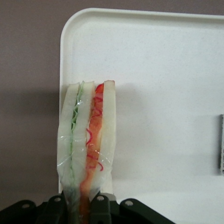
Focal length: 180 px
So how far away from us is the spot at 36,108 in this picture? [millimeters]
221 millimeters

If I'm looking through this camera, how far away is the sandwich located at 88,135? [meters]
0.139 meters

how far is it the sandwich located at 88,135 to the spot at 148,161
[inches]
4.6 inches

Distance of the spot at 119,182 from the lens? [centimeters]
23.2 centimeters

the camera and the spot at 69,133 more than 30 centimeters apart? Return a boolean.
False

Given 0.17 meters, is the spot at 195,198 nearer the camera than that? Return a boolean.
False

